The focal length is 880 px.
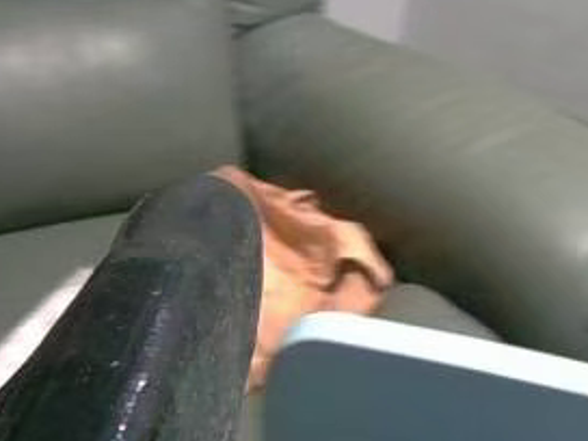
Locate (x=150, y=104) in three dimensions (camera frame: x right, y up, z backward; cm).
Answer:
(-15.4, 12.6, -95.2)

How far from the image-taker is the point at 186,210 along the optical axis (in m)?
0.090

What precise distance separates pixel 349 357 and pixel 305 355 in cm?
2.4

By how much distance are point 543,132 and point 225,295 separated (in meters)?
0.846

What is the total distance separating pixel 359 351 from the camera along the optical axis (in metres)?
0.463

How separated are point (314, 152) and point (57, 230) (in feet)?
0.918

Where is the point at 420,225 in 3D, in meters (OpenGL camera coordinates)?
(0.127, -0.006, -0.856)

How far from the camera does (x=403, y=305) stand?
0.829m

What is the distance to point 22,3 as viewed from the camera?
3.009 feet

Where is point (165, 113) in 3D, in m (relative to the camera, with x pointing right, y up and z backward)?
(-0.139, 0.118, -0.963)

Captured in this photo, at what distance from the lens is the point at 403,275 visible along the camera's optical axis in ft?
2.871

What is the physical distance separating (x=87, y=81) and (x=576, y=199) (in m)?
0.512

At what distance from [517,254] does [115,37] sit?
0.484m

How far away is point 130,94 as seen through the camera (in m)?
0.941

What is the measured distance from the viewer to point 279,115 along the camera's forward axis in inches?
39.49

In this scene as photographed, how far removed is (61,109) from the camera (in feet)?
2.968

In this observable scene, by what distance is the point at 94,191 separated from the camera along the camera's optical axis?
931mm

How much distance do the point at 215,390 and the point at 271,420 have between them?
1.401ft
